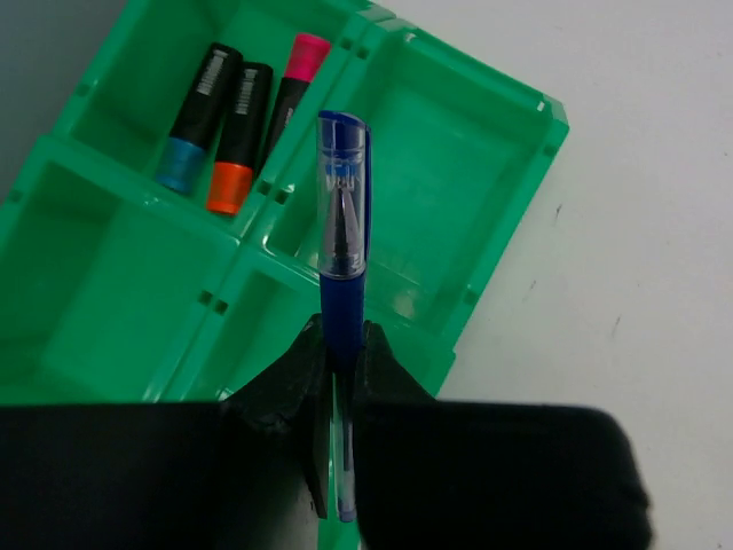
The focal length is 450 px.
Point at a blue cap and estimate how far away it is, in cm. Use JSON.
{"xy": [181, 160], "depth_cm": 29.3}
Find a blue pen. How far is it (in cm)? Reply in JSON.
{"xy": [345, 136], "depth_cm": 8.5}
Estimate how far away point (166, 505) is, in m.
0.030
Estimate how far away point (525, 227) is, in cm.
31.1
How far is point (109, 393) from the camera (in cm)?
29.9
